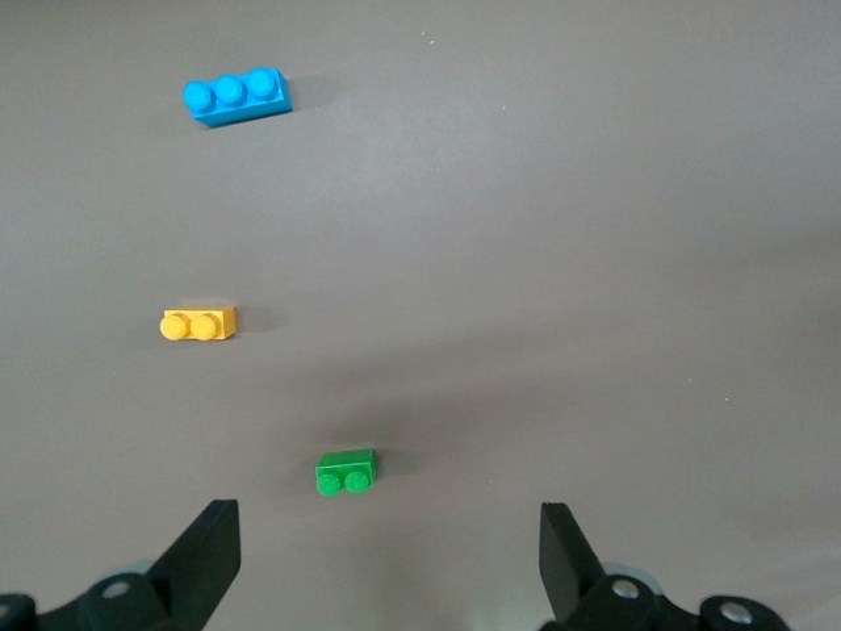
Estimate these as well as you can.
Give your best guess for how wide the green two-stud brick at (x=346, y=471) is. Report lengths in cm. Around 6.7cm.
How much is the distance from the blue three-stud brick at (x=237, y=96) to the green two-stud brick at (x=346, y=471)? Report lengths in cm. Around 40.6cm.
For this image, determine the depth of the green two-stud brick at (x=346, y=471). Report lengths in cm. Around 56.9cm.
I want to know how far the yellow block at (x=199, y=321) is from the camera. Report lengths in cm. Around 52.8cm.
